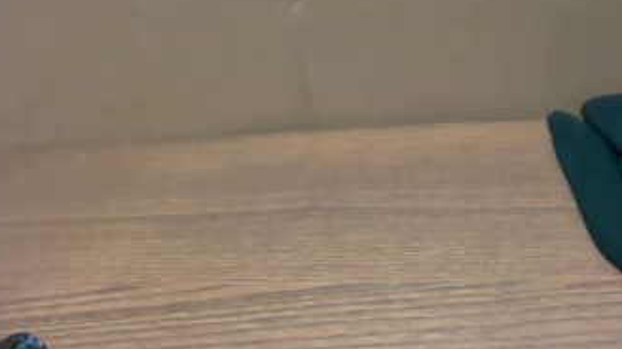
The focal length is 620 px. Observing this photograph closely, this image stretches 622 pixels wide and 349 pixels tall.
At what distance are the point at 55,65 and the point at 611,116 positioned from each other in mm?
556

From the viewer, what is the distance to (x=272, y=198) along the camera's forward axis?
0.54 meters

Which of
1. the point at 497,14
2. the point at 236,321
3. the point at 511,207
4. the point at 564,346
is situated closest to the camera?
the point at 564,346

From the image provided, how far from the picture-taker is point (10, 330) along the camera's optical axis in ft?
1.39

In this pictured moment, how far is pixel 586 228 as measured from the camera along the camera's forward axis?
43.6cm

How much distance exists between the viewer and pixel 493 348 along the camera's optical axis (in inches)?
13.72

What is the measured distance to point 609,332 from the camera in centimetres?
34.6

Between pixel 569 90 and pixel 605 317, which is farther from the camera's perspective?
pixel 569 90

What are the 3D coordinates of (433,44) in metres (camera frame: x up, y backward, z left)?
(0.129, -0.600, -0.122)

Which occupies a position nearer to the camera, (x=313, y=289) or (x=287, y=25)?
(x=313, y=289)

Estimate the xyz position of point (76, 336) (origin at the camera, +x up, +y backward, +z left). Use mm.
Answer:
(-104, -408, 150)

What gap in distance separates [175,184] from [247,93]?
0.13 m

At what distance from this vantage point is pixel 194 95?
0.66m

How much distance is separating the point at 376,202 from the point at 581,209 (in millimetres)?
158

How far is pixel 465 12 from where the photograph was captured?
1.900 feet

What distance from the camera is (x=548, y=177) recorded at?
0.51m

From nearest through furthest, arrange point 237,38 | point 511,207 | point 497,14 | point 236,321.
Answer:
point 236,321, point 511,207, point 497,14, point 237,38

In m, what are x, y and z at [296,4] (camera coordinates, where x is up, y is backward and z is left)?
(0.166, -0.595, 0.013)

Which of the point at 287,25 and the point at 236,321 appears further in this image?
the point at 287,25

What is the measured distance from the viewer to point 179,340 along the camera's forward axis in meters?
0.39

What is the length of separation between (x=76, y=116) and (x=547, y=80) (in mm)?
503

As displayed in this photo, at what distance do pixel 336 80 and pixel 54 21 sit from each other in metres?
0.29

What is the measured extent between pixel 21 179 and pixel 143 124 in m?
0.13
